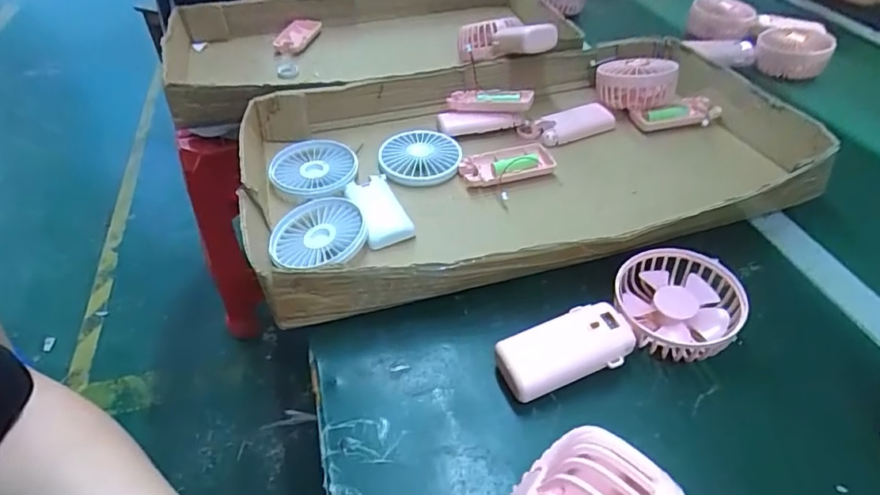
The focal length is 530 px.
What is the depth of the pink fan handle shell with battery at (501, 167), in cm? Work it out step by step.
Endpoints: (459, 175), (553, 156)
Real span ≈ 9.8 cm
Span in pixels = √((553 − 459)² + (175 − 156)²) = 96 px
Depth = focal length × real span / span in pixels = 530 × 9.8 / 96 = 54.1 cm
